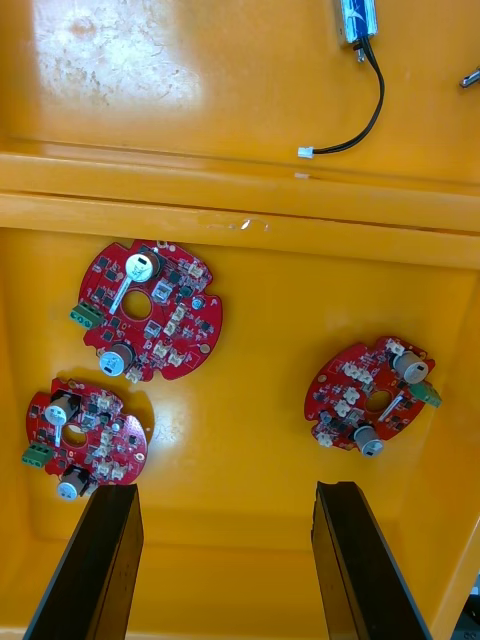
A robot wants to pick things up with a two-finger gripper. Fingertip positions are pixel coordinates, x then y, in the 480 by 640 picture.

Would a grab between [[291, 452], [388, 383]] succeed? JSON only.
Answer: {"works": false, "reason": "finger_hits_object"}

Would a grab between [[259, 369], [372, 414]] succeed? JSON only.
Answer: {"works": false, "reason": "finger_hits_object"}

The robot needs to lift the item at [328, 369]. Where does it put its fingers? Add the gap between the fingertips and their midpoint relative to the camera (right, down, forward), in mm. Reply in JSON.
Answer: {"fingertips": [[298, 361], [404, 413]], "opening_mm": 90, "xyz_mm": [85, 54, 271]}

